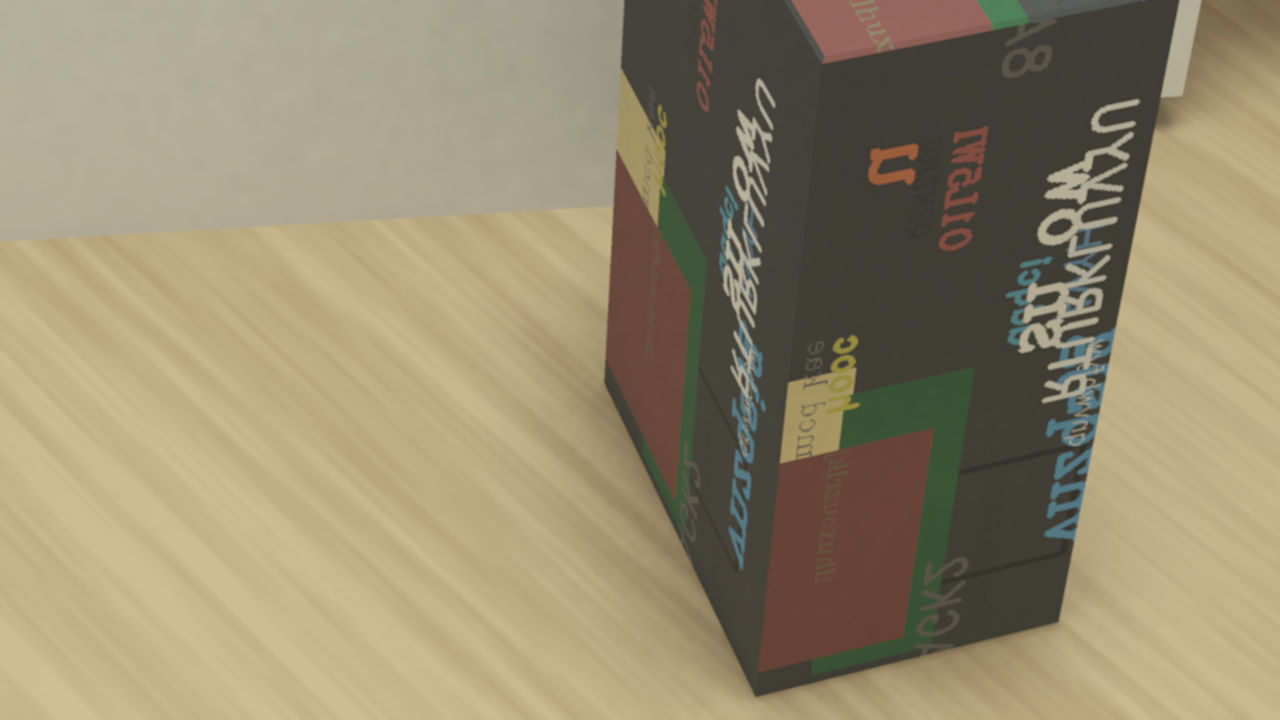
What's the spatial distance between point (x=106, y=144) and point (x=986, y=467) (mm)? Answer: 215
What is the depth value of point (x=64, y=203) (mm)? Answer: 774
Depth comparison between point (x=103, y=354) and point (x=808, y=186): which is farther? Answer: point (x=103, y=354)
